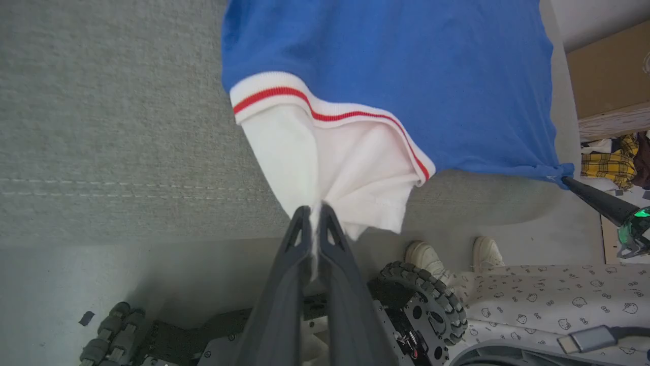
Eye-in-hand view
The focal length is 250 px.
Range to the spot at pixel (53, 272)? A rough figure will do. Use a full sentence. The spot at pixel (53, 272) appears at a camera distance of 35 cm.
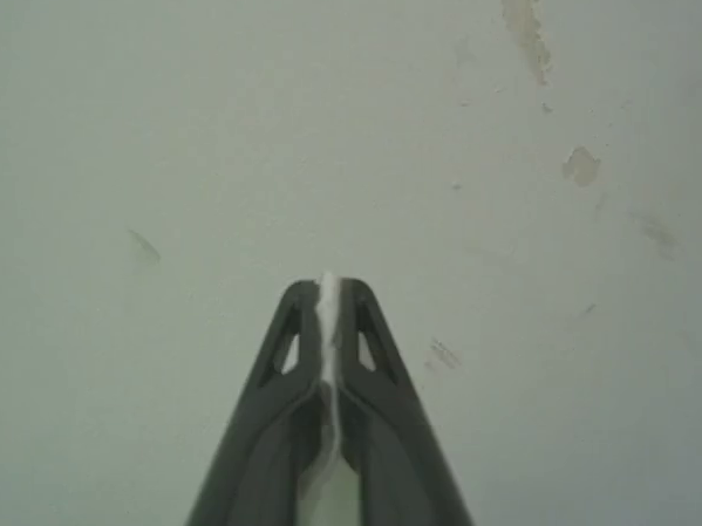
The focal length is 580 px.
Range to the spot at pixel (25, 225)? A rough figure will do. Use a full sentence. The spot at pixel (25, 225) appears at a camera distance of 19 cm.
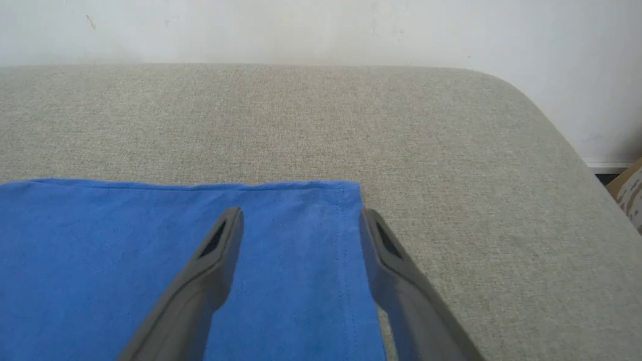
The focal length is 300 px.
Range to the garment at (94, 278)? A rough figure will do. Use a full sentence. The garment at (94, 278) appears at a camera distance of 16 cm.
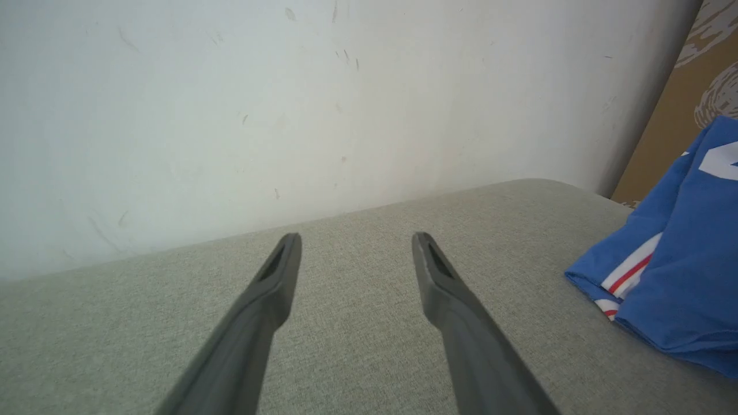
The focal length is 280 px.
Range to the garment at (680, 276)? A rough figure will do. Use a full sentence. The garment at (680, 276) appears at a camera distance of 22 cm.
